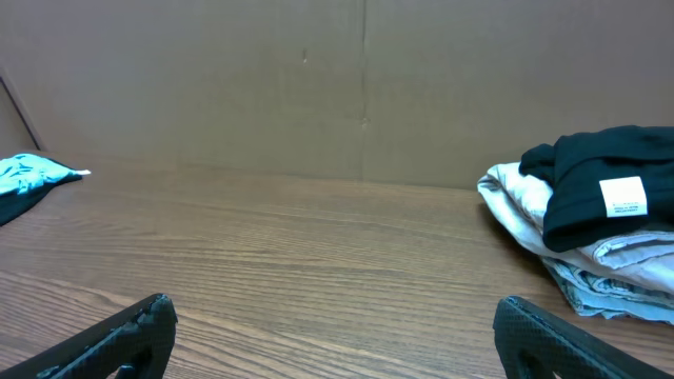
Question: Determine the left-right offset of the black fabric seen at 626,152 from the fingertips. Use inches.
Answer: About 11.3 in right.

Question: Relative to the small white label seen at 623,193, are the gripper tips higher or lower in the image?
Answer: The gripper tips are lower in the image.

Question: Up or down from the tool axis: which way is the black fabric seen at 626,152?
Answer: It's down in the gripper's frame.

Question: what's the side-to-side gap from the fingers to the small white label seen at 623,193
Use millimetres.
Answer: Probably 235 mm right.

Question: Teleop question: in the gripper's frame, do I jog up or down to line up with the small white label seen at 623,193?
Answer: You'd move down.

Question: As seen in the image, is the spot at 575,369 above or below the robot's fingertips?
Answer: The spot at 575,369 appears below the robot's fingertips in the image.

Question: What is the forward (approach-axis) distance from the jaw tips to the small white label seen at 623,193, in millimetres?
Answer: 179 mm or so.

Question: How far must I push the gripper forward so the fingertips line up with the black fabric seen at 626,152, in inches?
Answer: About 9.8 in.

